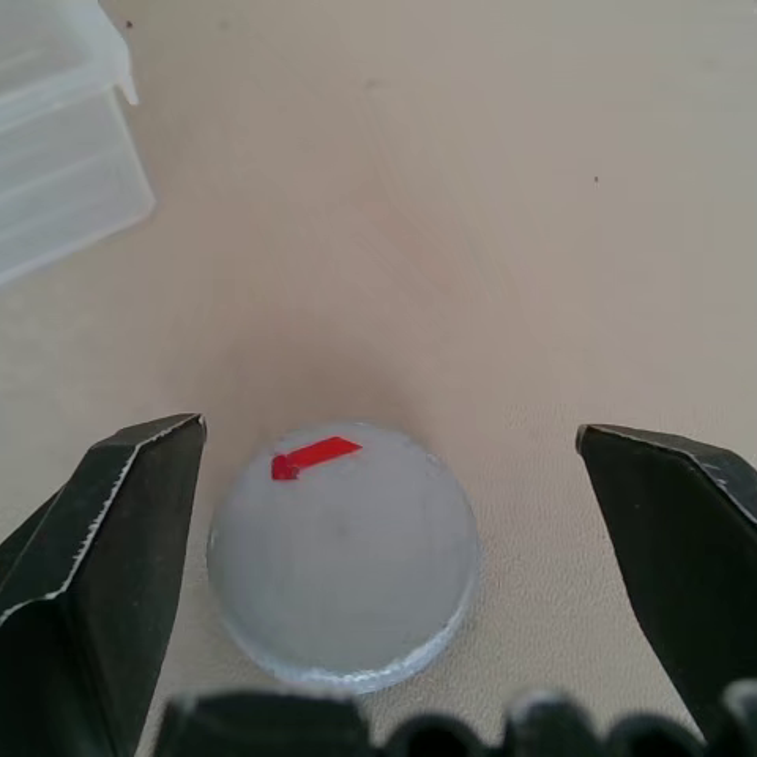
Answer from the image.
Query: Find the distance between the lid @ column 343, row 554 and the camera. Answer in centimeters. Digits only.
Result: 10.1
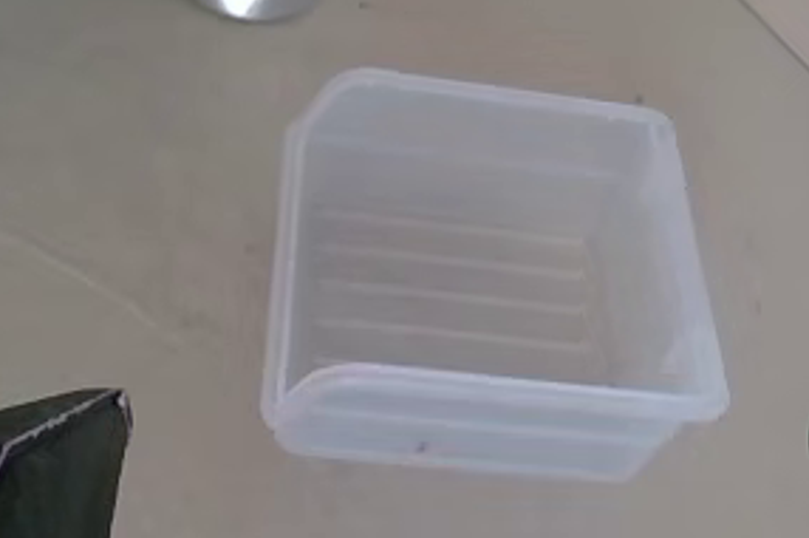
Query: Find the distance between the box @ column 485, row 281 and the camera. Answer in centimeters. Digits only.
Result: 31.9
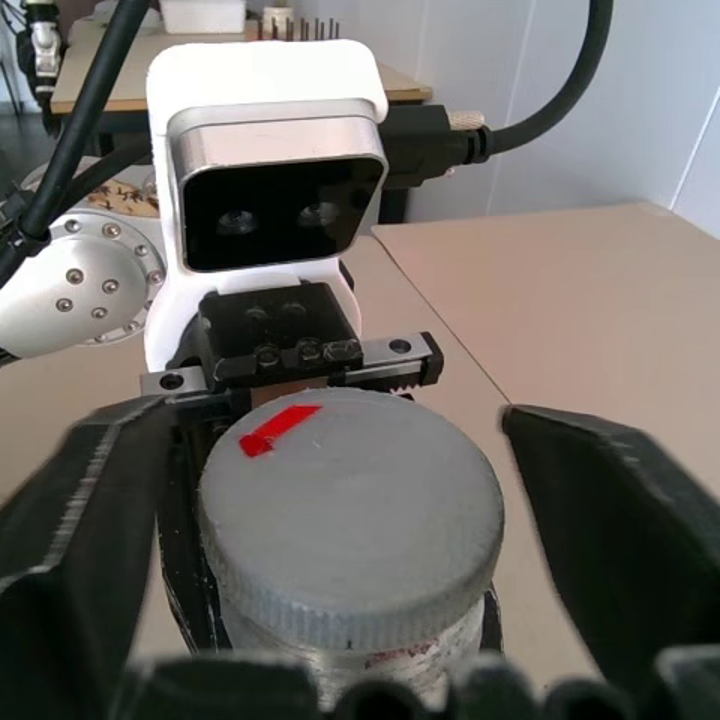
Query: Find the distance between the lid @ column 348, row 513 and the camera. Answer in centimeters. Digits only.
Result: 8.7
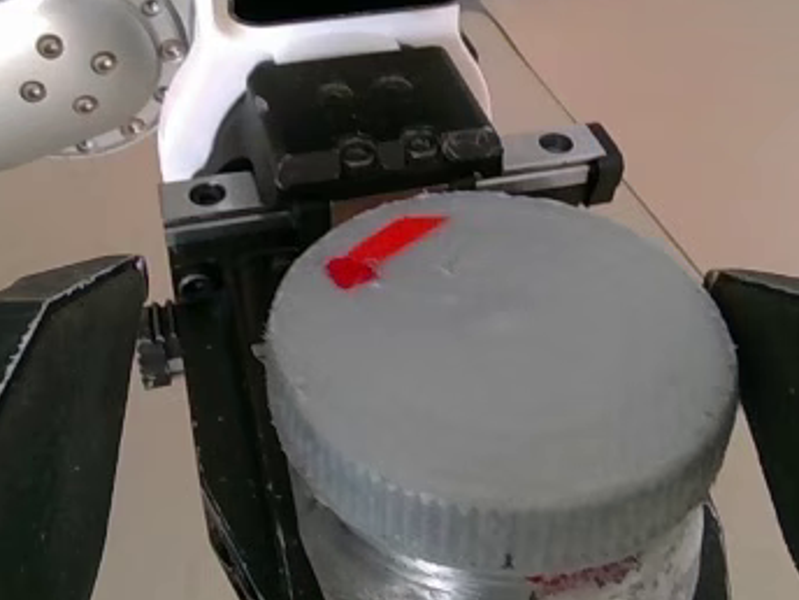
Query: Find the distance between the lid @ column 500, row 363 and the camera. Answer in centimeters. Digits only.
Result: 8.9
